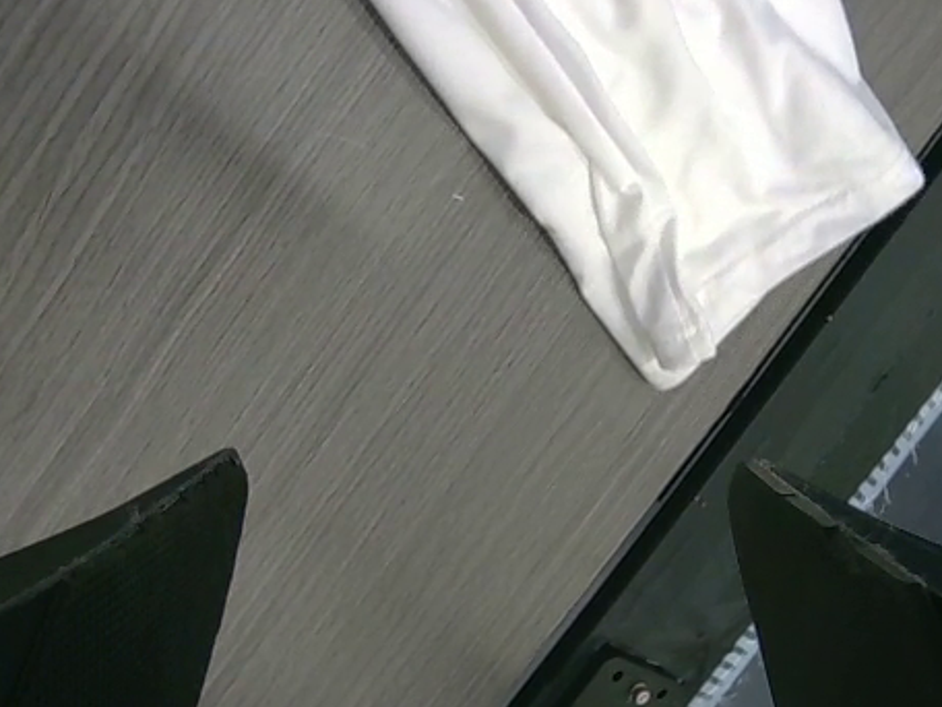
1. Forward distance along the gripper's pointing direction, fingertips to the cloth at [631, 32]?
17.1 centimetres
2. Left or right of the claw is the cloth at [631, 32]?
right
